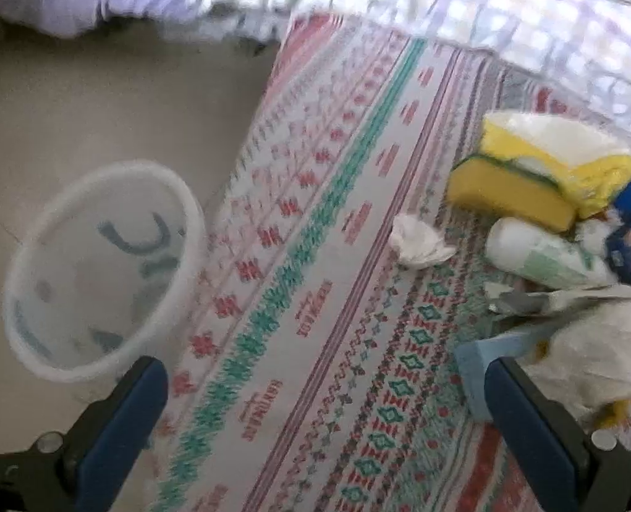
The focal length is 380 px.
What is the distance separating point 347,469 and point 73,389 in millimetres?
173

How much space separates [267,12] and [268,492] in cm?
54.2

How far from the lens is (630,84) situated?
0.952 ft

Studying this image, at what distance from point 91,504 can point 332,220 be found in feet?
0.752

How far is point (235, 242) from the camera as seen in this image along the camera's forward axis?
0.250 meters

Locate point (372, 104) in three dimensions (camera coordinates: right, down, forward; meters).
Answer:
(0.052, -0.140, 0.328)

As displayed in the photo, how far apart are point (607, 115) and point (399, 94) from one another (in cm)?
27.0

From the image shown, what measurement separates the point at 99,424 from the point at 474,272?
0.804 ft

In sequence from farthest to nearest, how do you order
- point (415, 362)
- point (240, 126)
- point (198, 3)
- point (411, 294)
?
point (240, 126)
point (198, 3)
point (411, 294)
point (415, 362)

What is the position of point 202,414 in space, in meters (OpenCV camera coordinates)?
(-0.064, 0.088, 0.194)

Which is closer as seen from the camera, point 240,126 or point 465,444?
point 465,444

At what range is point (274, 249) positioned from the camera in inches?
9.85

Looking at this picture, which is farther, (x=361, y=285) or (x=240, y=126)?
(x=240, y=126)

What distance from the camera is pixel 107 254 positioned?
34.3cm

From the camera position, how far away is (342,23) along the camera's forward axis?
1.284 ft

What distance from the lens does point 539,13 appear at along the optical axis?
0.296m

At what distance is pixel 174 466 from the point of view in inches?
7.00

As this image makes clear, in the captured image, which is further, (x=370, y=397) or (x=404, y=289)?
(x=404, y=289)

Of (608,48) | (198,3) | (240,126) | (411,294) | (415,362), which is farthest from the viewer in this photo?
(240,126)

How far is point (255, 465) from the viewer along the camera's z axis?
0.602ft

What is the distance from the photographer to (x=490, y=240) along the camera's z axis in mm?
245

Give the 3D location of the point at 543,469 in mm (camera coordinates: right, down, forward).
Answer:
(51, 49, 65)

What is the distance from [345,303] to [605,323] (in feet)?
0.502
